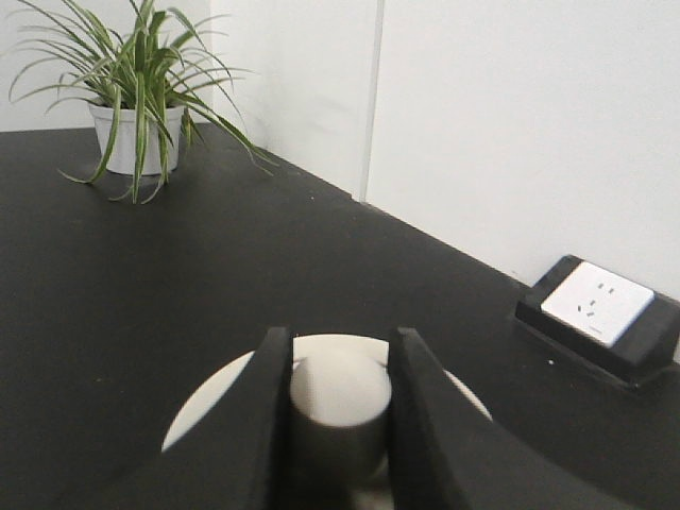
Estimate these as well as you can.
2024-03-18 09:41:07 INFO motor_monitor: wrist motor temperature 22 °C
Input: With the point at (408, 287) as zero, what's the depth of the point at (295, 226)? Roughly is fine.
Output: about 14cm
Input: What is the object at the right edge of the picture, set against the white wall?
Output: A power outlet
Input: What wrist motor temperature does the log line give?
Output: The log gives a wrist motor temperature of 22 °C.
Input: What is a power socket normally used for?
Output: Plugging in electrical devices
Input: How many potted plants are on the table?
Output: There is one potted plant.
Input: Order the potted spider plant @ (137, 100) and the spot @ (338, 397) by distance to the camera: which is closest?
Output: the spot @ (338, 397)
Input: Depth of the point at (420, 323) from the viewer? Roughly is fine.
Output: about 65cm
